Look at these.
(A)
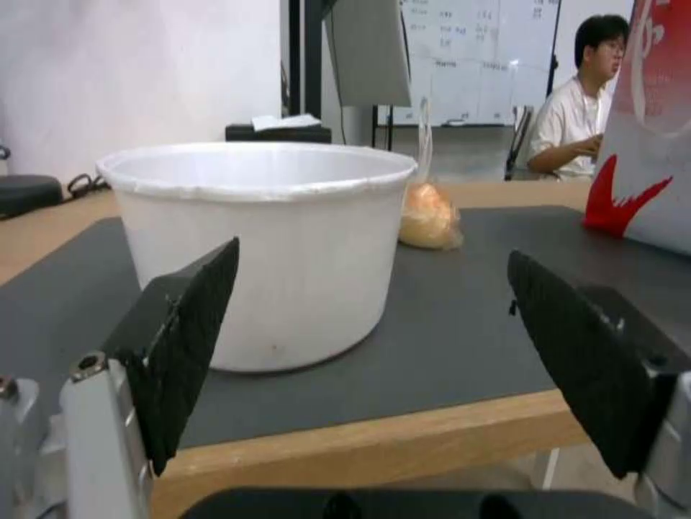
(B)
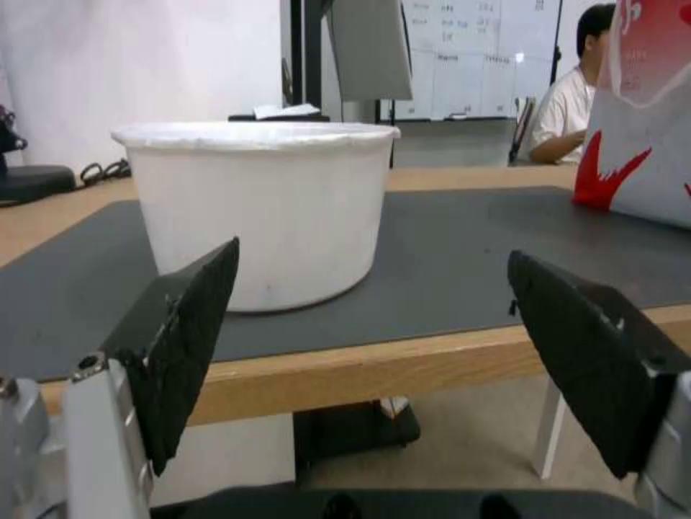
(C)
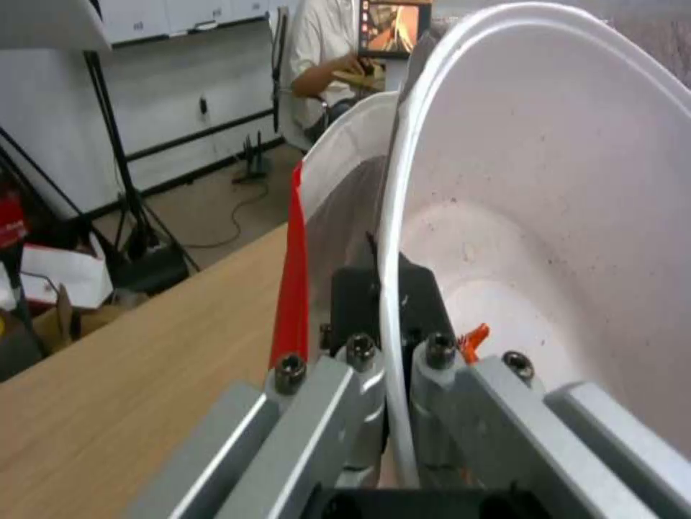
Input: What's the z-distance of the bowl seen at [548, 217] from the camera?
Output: 0.231m
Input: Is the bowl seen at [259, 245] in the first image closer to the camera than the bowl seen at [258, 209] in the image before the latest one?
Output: Yes
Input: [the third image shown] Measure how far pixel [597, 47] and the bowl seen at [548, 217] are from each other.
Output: 0.079m
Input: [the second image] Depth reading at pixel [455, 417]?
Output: 1.375m
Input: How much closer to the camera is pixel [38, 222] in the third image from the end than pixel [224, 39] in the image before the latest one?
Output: 0.267m
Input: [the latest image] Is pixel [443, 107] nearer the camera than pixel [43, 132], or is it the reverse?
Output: Pixel [443, 107]
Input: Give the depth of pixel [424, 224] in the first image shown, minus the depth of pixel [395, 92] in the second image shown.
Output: -1.452m
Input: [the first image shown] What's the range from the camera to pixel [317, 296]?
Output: 0.231m
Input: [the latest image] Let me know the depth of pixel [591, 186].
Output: 0.219m
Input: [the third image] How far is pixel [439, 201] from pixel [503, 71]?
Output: 0.065m
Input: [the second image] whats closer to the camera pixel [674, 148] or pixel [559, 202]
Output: Pixel [674, 148]
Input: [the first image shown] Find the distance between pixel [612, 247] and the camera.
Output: 0.484m
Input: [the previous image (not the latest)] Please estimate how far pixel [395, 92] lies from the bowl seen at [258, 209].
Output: 1.797m
